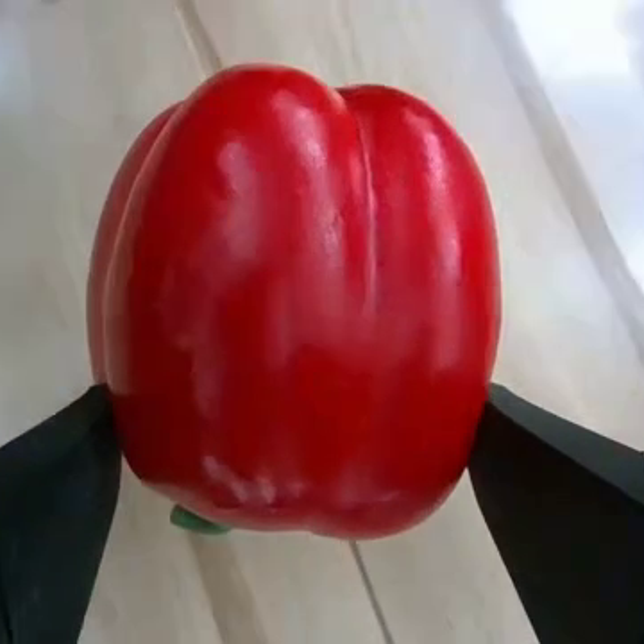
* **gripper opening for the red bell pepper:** 7 centimetres
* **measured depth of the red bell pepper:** 8 centimetres
